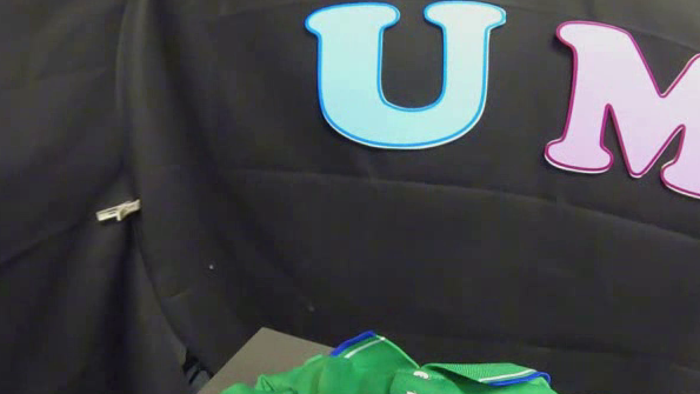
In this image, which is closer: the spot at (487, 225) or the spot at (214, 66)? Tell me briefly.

The spot at (487, 225) is closest.

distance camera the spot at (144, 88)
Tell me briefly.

Maybe 81.3 centimeters.

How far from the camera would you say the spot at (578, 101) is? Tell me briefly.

54.1 centimeters or so.

